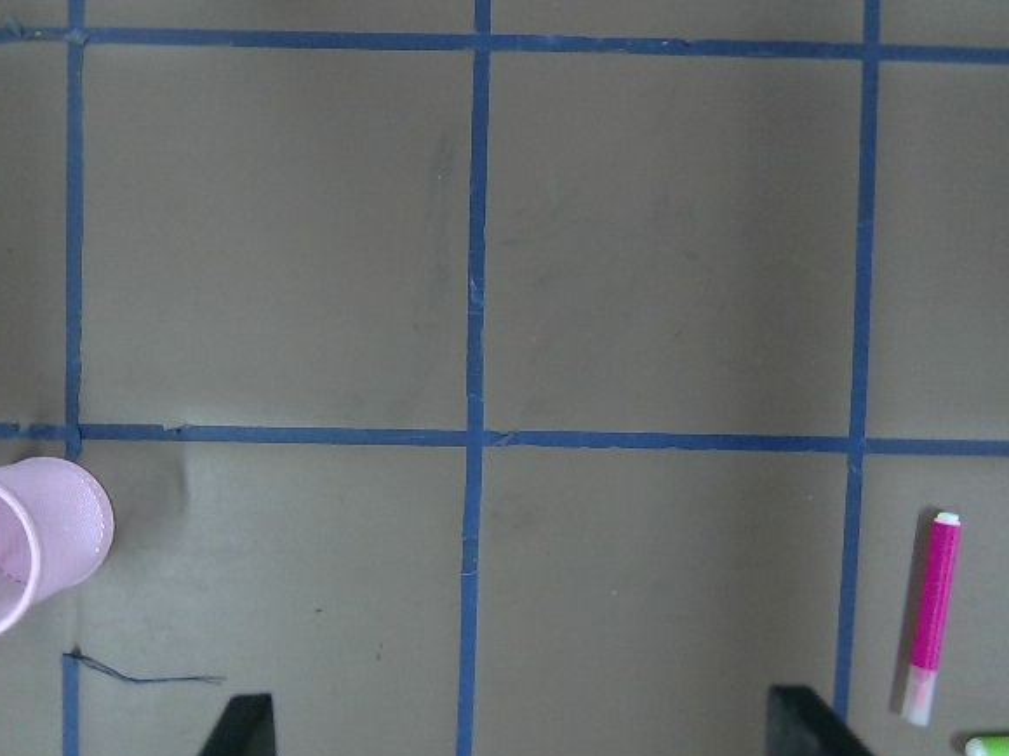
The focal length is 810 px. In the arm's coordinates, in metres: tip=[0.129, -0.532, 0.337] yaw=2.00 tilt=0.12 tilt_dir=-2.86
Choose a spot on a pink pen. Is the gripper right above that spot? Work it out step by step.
Pink pen: pixel (945, 529)
Spot straight below the gripper: (468, 515)
Error right in the image ≈ 0.295 m
Error up in the image ≈ -0.014 m
Image right, in the arm's axes = (cos(yaw), sin(yaw)) = (cos(2.00), sin(2.00)) = (-0.416, 0.909)
Image up, in the arm's axes = (-sin(yaw), cos(yaw)) = (-0.909, -0.416)
Move = error right · image right + error up · image up = 0.295 · (-0.416, 0.909) + (-0.014) · (-0.909, -0.416) = (-0.110, 0.274) m
Goal = tip + move = (0.129, -0.532) + (-0.110, 0.274) = (0.019, -0.258) m
Length of the move = √((-0.110)² + 0.274²) = 0.295 m
Lined up (within 0.02 m)? 0.295 ≥ 0.02, so no
